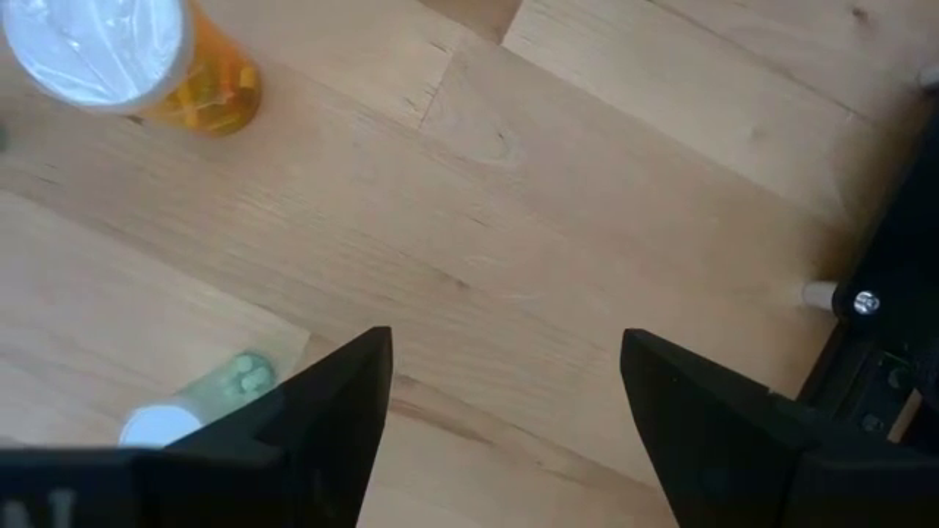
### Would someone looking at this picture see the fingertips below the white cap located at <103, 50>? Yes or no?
yes

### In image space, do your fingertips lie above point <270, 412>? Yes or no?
yes

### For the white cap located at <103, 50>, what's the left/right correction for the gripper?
left 10.6 centimeters

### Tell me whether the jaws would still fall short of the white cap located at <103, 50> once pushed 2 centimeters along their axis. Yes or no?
yes

